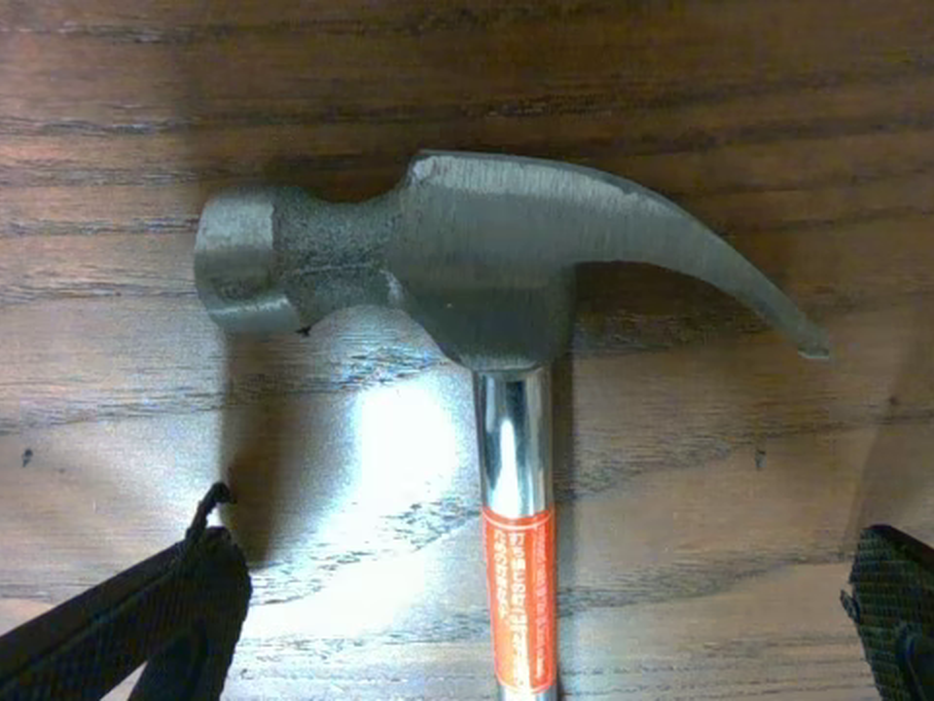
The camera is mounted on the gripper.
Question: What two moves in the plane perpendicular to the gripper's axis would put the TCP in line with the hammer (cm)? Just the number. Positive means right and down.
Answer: -0.8, -5.4

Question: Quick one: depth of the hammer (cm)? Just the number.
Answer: 6.3

